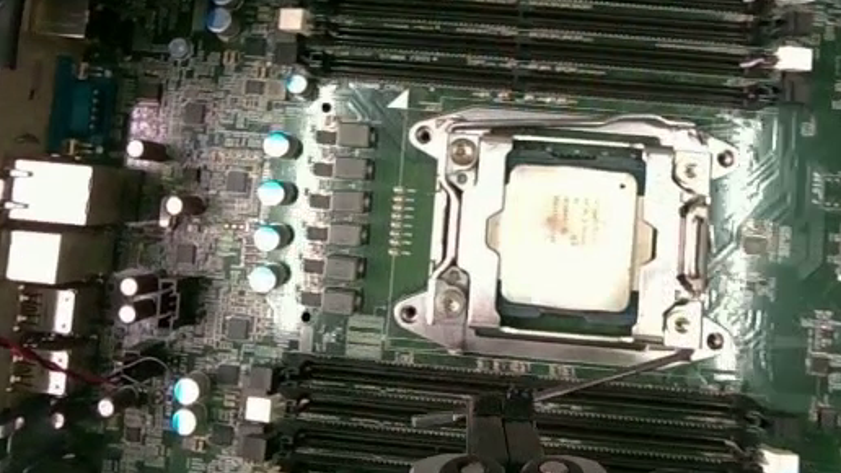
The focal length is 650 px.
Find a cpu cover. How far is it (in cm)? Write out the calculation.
Location: (471, 214)
Endpoints: (434, 230), (708, 242)
Size in the image = √((708 − 434)² + (242 − 230)²) = 274 px
Actual size ≈ 8.3 cm
Depth = focal length × actual size ÷ size in the image = 650 × 8.3 ÷ 274 = 19.7 cm
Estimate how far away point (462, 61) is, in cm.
20.6
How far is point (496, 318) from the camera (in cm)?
19.3
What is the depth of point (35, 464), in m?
0.19
